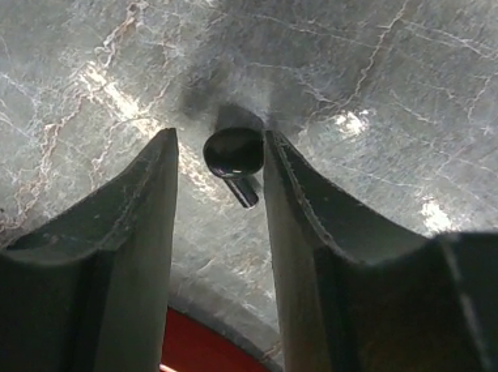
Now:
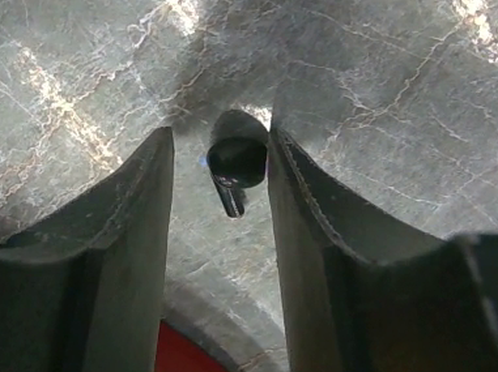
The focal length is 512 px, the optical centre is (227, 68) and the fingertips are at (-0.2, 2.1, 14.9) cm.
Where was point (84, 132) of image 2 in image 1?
[78, 148]
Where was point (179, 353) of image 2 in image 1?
[204, 344]
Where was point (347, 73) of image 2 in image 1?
[303, 70]
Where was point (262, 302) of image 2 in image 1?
[271, 292]
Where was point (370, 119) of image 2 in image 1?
[335, 111]
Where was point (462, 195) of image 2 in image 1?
[442, 176]
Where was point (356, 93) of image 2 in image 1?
[316, 87]
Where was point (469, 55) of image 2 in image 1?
[420, 39]
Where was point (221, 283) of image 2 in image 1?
[230, 277]
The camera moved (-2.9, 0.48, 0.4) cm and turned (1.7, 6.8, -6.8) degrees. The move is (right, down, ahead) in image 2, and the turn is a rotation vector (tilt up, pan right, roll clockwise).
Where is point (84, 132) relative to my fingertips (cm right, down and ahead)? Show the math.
In image 1: (78, 148)
Lens distortion: small
Corrected for the turn = (78, 148) rotated by (-1.7, -6.8, 6.8) degrees = (-1, 145)
Disparity in x = -1 − 84 = -85 px
Pixels from centre = -1 − 227 = -228 px
Depth = (focal length × move right − pixels from centre × move ahead) / disparity = (512 × (-2.9) − (-228) × 0.4) / (-85) = (-1484.8 − (-91.2)) / (-85) = -1393.6 / (-85) = 16.4 cm
Right of the camera = (x − centre x) × depth / focal length = (84 − 227) × 16.4 / 512 = -4.6 cm
Down from the camera = (y − centre y) × depth / focal length = (132 − 68) × 16.4 / 512 = 2.0 cm
Offset = (right, down, depth) − fingertips = (-4.6, 2.0, 16.4) − (-0.2, 2.1, 14.9) = (-4.4, -0.1, 1.5) cm
Between the fingers? maybe
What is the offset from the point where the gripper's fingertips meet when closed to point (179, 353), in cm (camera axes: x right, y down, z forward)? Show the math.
In image 1: (204, 344)
Lens distortion: small
Corrected for the turn = (204, 344) rotated by (-1.7, -6.8, 6.8) degrees = (107, 360)
Disparity in x = 107 − 179 = -72 px
Pixels from centre = 107 − 227 = -120 px
Depth = (focal length × move right − pixels from centre × move ahead) / disparity = (512 × (-2.9) − (-120) × 0.4) / (-72) = (-1484.8 − (-48)) / (-72) = -1436.8 / (-72) = 20.0 cm
Right of the camera = (x − centre x) × depth / focal length = (179 − 227) × 20.0 / 512 = -1.9 cm
Down from the camera = (y − centre y) × depth / focal length = (353 − 68) × 20.0 / 512 = 11.1 cm
Offset = (right, down, depth) − fingertips = (-1.9, 11.1, 20.0) − (-0.2, 2.1, 14.9) = (-1.7, 9.0, 5.1) cm
Between the fingers? no
